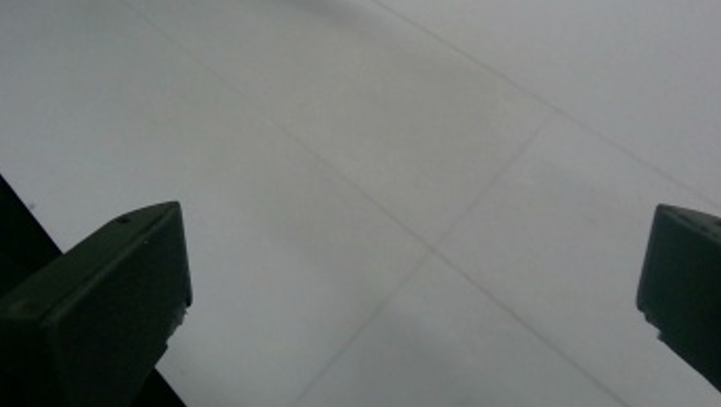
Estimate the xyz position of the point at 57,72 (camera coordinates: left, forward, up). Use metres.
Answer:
(0.168, 0.252, 0.073)

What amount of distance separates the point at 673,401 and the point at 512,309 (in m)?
0.063

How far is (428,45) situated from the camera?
238 millimetres

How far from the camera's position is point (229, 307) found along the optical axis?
0.190 meters

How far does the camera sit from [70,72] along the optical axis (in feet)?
0.826

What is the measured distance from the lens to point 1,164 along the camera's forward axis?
229 millimetres

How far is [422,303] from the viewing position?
18.4 centimetres

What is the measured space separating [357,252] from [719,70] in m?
0.198

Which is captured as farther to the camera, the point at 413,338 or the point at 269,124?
the point at 269,124

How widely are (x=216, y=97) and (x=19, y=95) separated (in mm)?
111

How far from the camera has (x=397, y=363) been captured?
0.176 meters

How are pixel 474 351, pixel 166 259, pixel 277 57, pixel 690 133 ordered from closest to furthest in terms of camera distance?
1. pixel 166 259
2. pixel 474 351
3. pixel 690 133
4. pixel 277 57

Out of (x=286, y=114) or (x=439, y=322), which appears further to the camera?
(x=286, y=114)

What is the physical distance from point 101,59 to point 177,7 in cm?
5.2

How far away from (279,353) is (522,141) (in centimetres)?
14.2

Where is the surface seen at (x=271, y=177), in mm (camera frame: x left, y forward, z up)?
(41, 214, 12)

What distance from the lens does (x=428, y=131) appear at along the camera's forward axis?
0.711 ft

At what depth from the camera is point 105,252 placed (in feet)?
0.236

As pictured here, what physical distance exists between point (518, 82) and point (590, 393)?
0.142 meters

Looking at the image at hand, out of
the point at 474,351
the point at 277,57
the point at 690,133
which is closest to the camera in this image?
the point at 474,351

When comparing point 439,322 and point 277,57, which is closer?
point 439,322

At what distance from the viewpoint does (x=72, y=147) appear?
0.756 feet

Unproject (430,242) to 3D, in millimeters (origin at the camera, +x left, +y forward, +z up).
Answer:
(-30, 194, -17)
